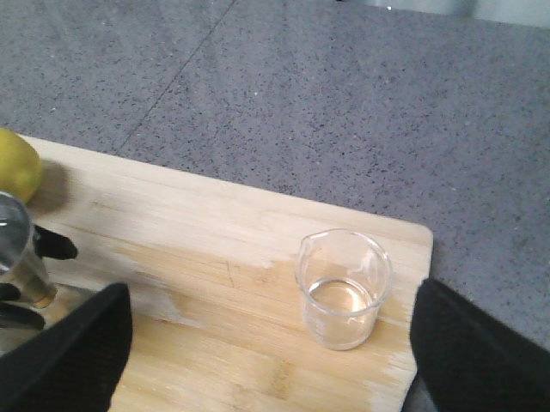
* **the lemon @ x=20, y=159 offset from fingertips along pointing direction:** 0.185 meters
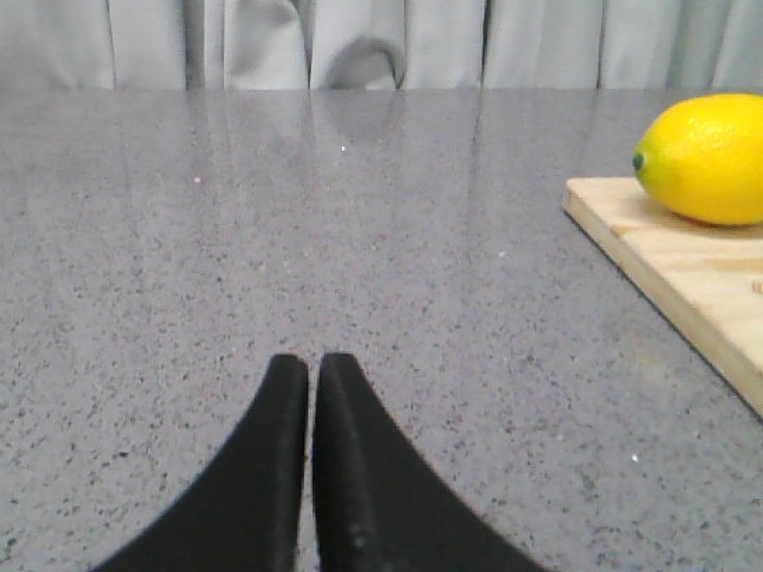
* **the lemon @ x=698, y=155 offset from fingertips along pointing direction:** 0.217 meters
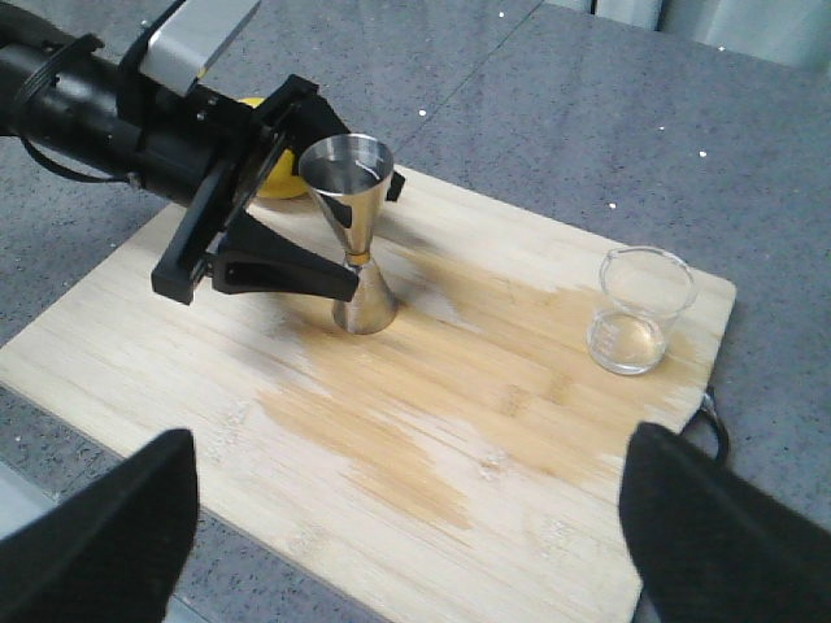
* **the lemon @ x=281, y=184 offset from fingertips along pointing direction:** 0.333 meters
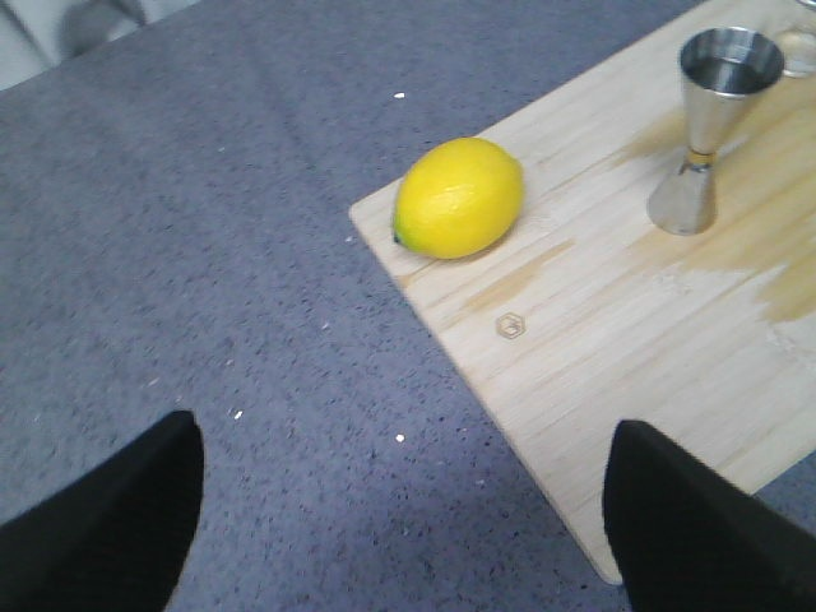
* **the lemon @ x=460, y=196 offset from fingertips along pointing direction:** 0.248 meters
